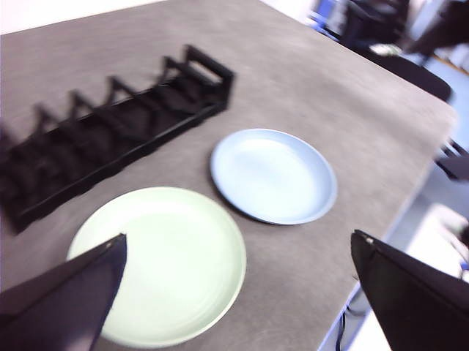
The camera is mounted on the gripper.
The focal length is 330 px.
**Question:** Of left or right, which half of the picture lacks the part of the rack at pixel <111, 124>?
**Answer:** Right.

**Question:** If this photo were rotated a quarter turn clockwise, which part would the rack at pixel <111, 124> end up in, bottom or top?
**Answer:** Top.

